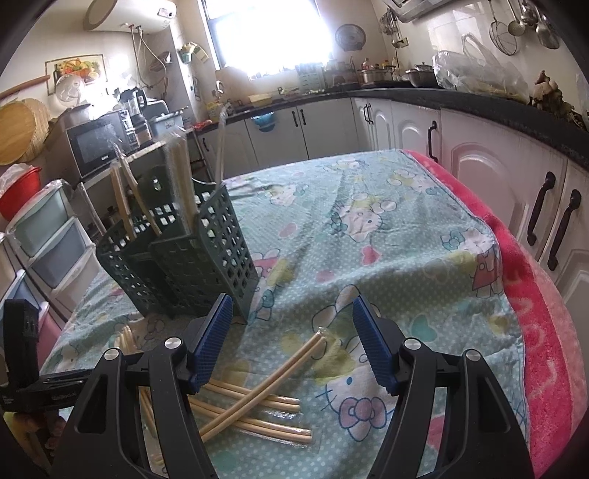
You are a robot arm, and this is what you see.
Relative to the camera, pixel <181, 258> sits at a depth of 18 centimetres.
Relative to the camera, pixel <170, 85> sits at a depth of 149 centimetres.
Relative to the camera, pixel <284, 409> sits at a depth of 14 centimetres.
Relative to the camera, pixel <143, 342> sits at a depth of 21 centimetres.
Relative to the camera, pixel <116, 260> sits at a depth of 20 centimetres.
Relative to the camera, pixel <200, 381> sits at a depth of 7 centimetres.
